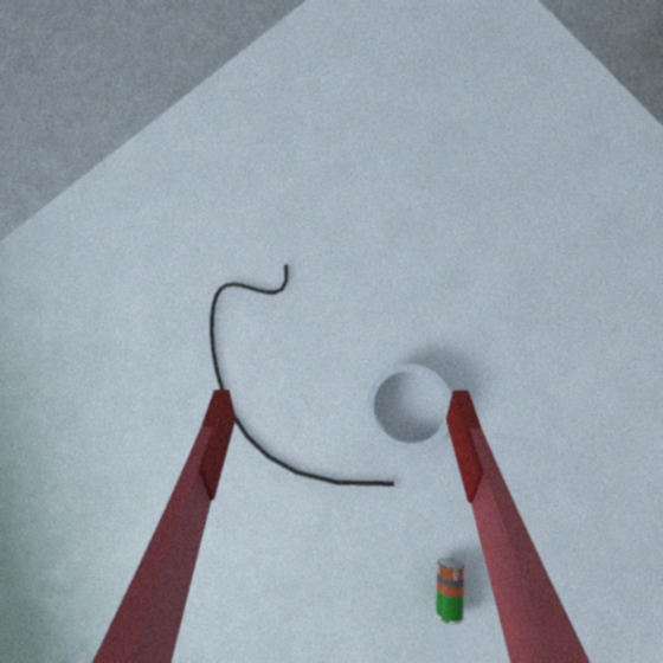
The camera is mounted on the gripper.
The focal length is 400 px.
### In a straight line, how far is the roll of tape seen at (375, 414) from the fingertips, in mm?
293

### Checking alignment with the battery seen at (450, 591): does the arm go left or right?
right

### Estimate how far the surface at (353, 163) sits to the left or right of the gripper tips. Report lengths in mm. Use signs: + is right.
17

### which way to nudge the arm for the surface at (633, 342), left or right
right

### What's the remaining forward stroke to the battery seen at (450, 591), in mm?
50

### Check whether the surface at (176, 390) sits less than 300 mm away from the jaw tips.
No.

